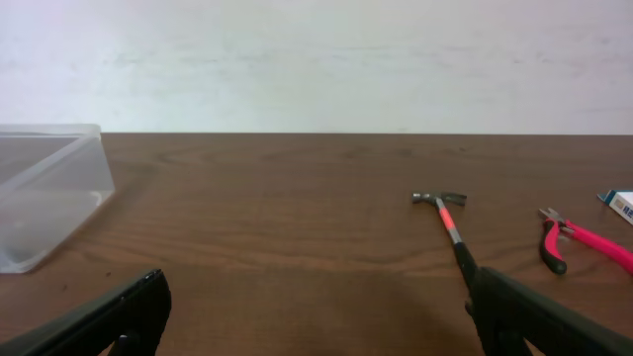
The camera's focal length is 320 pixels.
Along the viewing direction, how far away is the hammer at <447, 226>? 36.1 cm
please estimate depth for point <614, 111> 54.5 cm
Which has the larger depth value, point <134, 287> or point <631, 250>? point <631, 250>
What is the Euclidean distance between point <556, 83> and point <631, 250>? 31.3 cm
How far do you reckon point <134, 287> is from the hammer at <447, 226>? 34.4 cm
